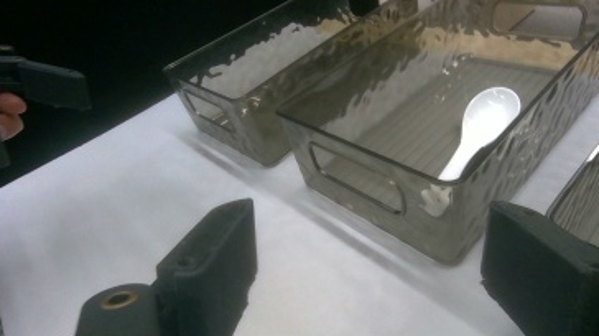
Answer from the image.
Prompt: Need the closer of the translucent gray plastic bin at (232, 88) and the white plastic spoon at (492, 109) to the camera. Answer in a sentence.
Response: The white plastic spoon is nearer the lens.

